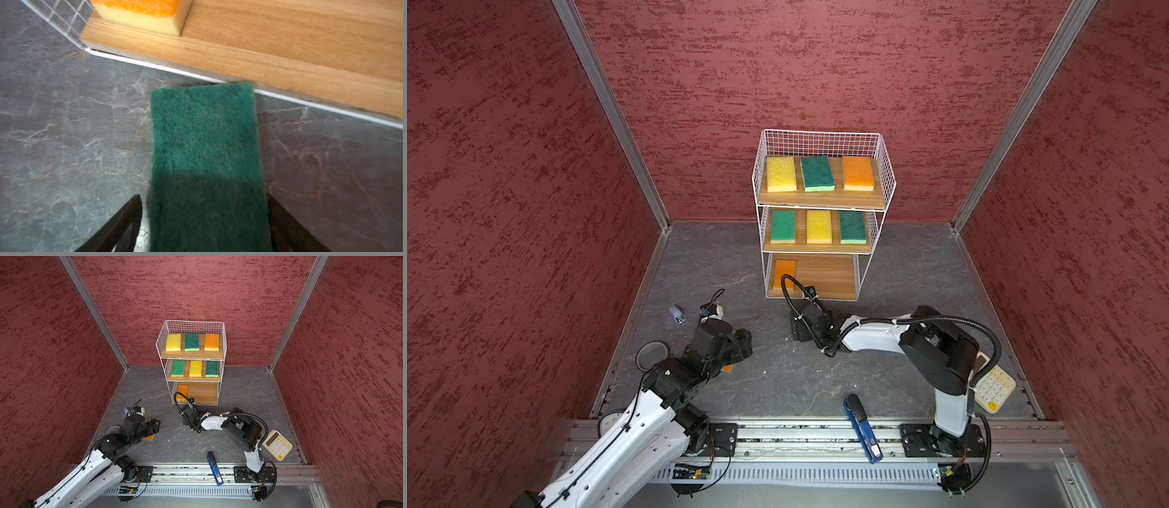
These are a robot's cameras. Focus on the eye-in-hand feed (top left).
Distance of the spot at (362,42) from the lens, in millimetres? about 99mm
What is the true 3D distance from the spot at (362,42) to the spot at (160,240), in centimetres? about 18.5cm
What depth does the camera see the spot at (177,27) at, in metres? about 0.104m
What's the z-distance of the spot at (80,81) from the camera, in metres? about 0.130m
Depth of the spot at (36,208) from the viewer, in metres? about 0.111m
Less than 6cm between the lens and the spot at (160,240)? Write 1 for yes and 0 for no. 0
